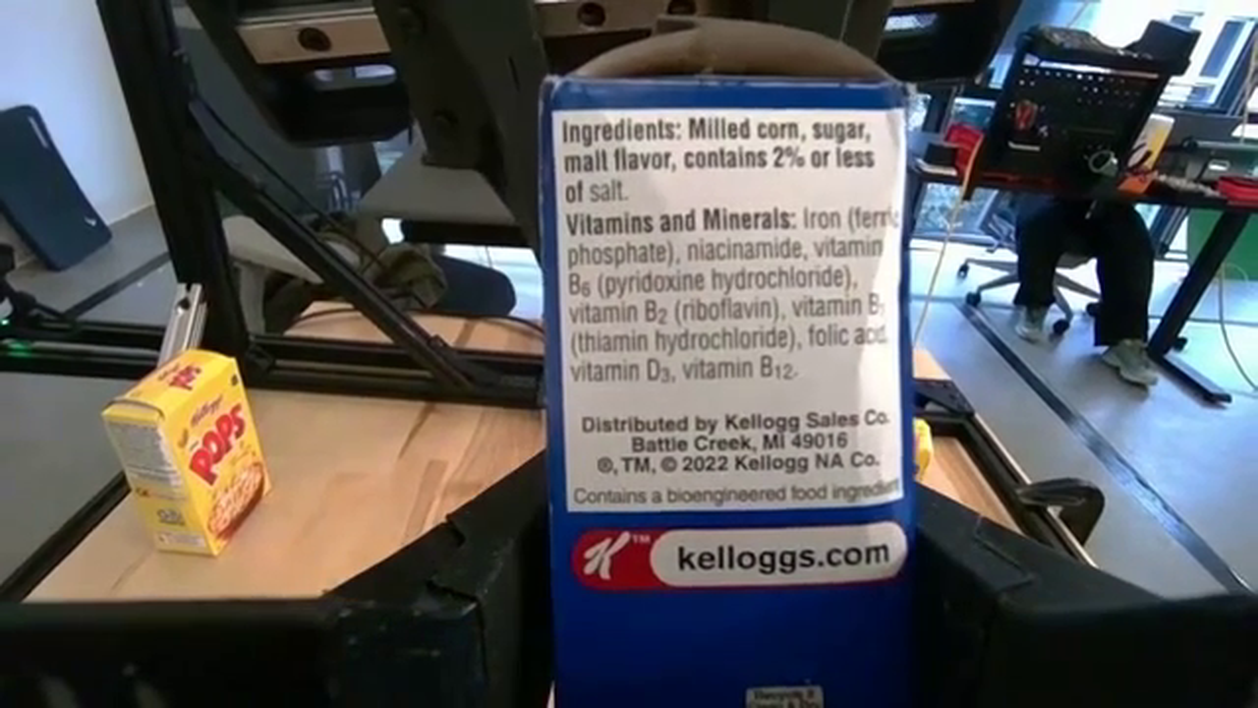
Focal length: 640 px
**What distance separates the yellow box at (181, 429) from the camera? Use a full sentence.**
Seen from the camera, the yellow box at (181, 429) lies at a depth of 39.9cm.

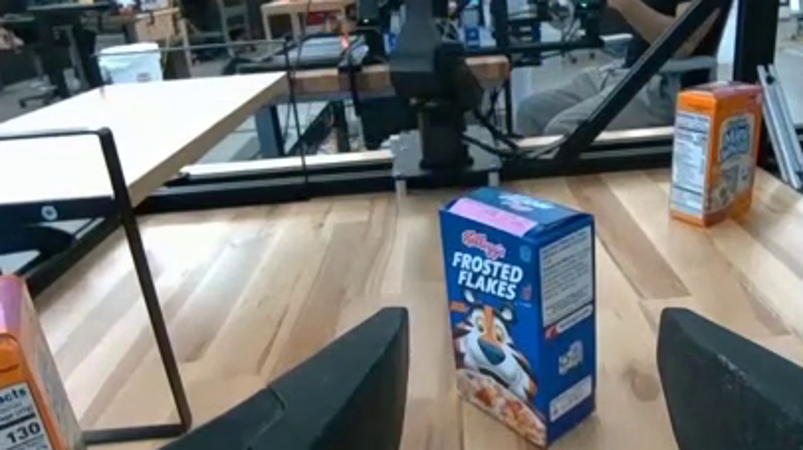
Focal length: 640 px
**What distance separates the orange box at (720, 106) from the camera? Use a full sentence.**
Seen from the camera, the orange box at (720, 106) lies at a depth of 55.3cm.

